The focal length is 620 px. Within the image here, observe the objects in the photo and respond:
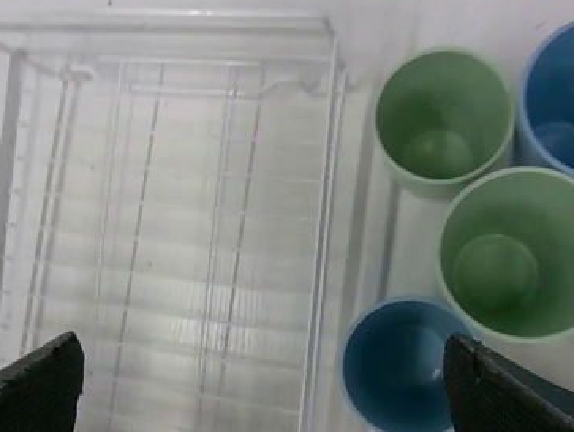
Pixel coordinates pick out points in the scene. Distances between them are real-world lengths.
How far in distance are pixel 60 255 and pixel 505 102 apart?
0.352 meters

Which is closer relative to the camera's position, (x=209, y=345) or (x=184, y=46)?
(x=209, y=345)

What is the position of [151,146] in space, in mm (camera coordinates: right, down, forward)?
(-109, -55, 498)

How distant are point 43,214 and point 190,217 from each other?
130 millimetres

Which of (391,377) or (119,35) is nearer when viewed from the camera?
(391,377)

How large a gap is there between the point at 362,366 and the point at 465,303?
95 mm

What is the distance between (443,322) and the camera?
0.397 m

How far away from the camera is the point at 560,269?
378mm

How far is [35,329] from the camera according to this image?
491 millimetres

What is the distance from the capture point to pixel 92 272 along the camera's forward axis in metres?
0.490

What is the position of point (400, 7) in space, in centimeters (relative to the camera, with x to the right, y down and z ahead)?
(8.5, -15.5, 47.5)

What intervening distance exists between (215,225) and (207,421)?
0.484ft

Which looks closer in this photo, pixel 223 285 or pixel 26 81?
pixel 223 285

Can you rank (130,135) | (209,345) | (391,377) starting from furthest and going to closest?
(130,135), (209,345), (391,377)

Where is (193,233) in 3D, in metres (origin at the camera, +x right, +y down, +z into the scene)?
(-0.072, 0.014, 0.478)

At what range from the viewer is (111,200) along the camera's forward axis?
0.497 meters

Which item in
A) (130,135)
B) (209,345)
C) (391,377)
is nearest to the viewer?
(391,377)

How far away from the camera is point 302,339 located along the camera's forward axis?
44.6 cm

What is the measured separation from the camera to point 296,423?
0.437 meters

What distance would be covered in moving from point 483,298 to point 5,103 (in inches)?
16.54

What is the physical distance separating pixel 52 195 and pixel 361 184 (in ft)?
0.829

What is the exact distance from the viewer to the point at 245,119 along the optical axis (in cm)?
48.5

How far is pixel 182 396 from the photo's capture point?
1.499 feet
